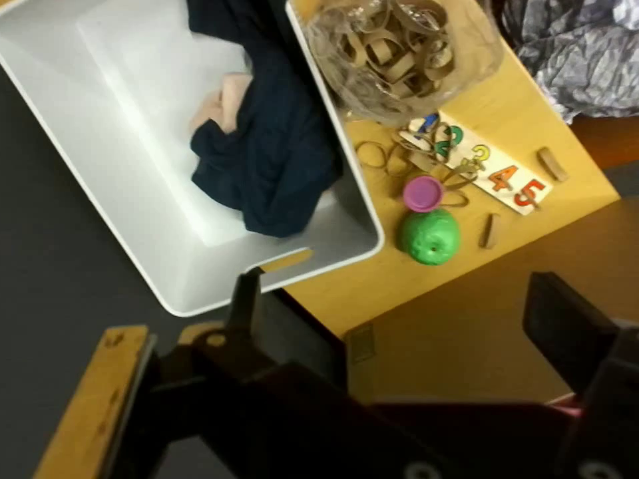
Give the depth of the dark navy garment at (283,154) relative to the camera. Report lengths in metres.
approx. 0.528 m
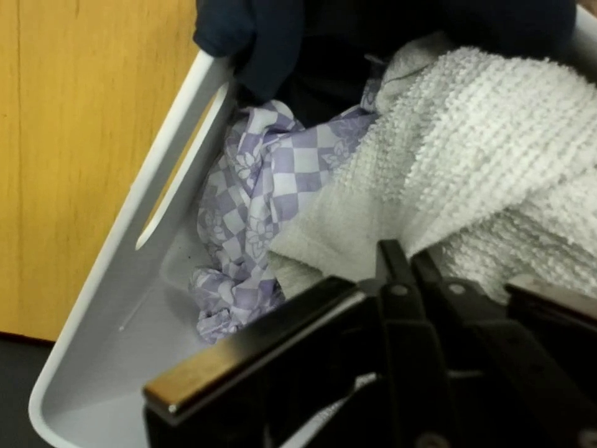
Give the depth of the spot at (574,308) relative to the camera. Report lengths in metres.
approx. 0.107 m
